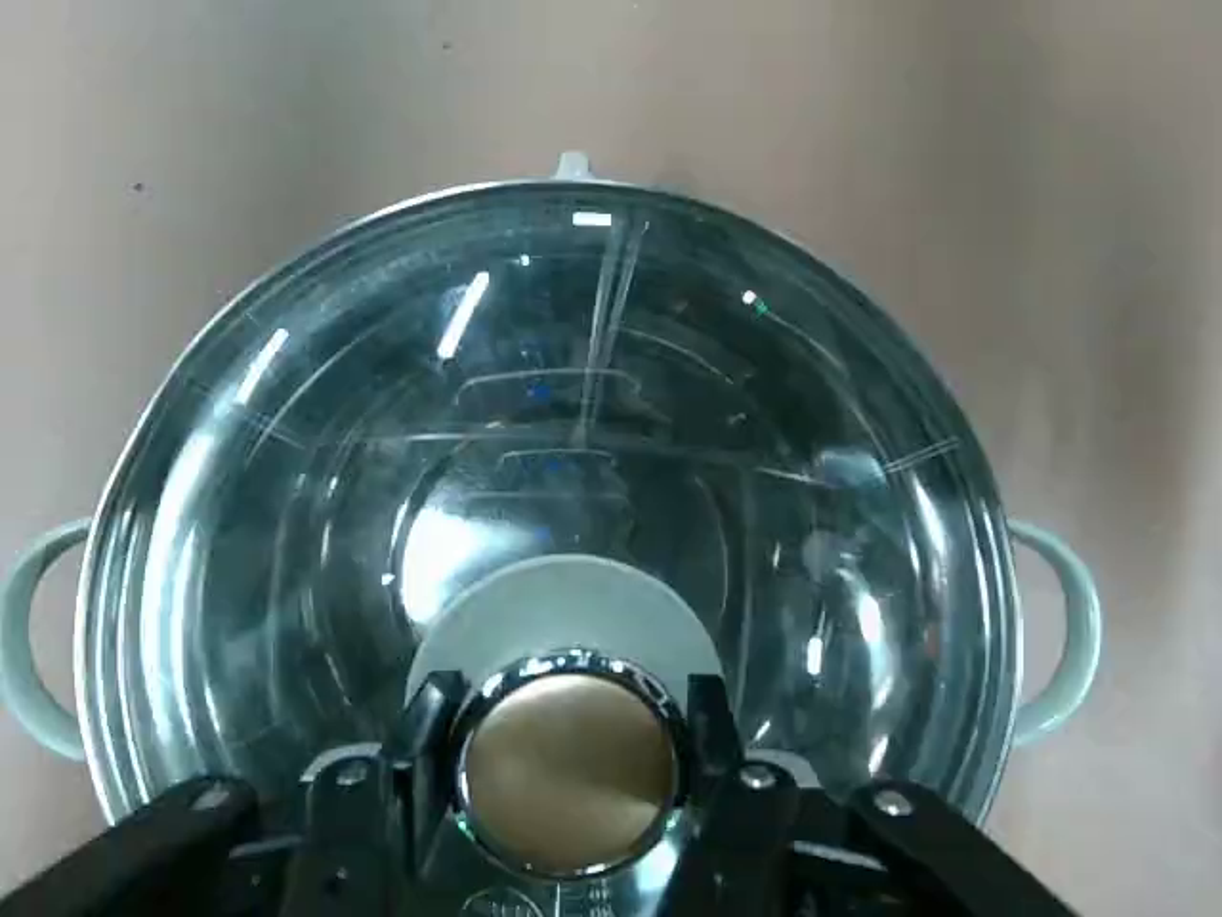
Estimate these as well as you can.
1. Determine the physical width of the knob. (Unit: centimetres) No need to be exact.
4
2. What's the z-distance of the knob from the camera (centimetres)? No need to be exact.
14
